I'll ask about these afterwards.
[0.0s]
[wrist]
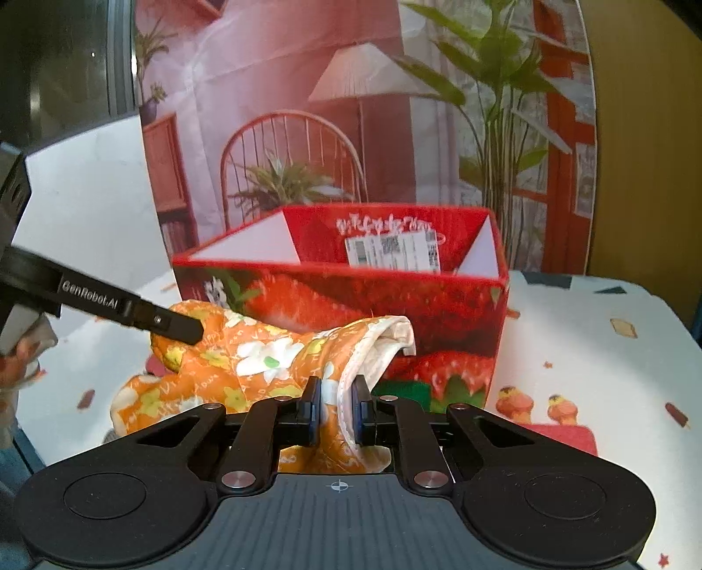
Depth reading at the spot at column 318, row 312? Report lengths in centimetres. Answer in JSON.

{"estimate_cm": 25.9}

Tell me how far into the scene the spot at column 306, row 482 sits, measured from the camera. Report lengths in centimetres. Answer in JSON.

{"estimate_cm": 5.7}

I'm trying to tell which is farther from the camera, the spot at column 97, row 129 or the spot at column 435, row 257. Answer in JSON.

{"estimate": "spot at column 97, row 129"}

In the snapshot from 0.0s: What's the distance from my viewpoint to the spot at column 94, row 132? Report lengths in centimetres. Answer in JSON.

{"estimate_cm": 87.7}

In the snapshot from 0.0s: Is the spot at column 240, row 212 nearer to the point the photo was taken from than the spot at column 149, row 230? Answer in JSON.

{"estimate": true}

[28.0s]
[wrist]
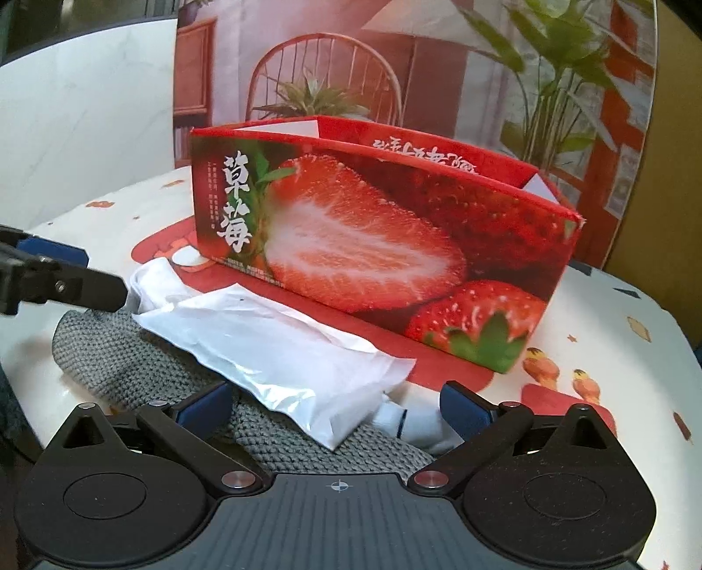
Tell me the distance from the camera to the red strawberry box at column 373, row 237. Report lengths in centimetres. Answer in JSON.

{"estimate_cm": 21.8}

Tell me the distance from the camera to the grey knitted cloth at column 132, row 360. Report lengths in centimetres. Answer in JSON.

{"estimate_cm": 14.9}

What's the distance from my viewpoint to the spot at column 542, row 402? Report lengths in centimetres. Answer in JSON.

{"estimate_cm": 20.2}

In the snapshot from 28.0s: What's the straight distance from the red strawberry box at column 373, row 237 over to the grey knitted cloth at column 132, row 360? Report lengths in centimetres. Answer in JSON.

{"estimate_cm": 16.8}

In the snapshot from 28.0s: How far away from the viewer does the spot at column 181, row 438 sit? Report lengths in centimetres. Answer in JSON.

{"estimate_cm": 7.0}

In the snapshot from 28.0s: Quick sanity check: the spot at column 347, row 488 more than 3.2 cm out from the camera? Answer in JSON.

{"estimate": true}

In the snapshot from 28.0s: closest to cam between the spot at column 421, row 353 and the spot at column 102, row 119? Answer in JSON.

{"estimate": "spot at column 421, row 353"}

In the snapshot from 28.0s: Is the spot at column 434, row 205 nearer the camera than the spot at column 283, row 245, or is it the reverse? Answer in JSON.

{"estimate": "spot at column 434, row 205"}

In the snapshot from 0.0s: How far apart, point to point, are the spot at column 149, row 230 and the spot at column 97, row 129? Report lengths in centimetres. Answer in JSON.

{"estimate_cm": 49.5}

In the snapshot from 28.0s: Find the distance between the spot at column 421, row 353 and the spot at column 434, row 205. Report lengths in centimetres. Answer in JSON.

{"estimate_cm": 10.9}

